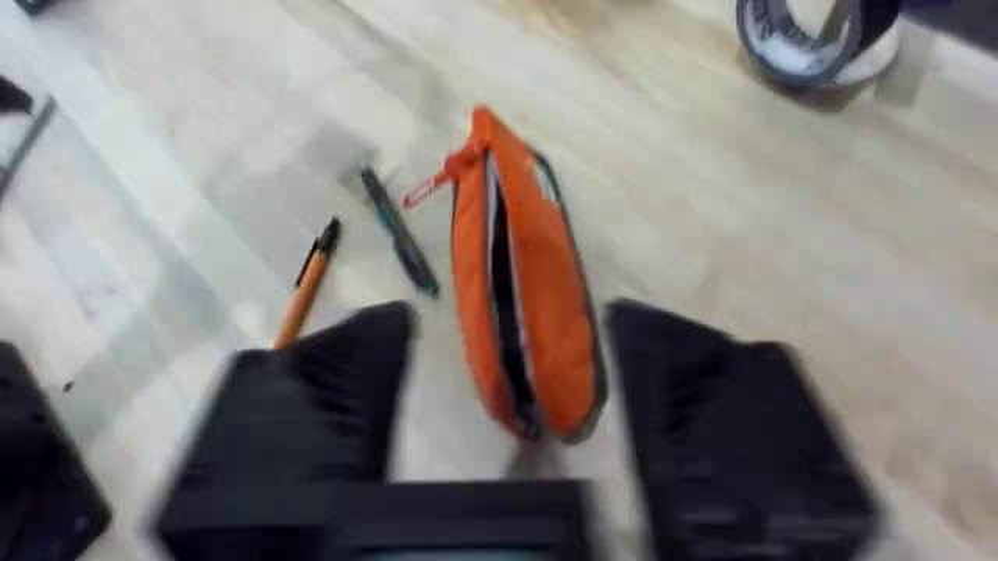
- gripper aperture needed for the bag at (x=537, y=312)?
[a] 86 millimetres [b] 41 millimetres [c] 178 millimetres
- a
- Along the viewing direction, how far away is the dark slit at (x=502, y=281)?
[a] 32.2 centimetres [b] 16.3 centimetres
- a
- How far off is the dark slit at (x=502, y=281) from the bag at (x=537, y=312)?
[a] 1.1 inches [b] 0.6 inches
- a
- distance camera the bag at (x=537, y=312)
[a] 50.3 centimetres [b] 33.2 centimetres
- b
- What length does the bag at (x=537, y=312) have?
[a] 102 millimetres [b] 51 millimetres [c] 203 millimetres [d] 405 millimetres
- c
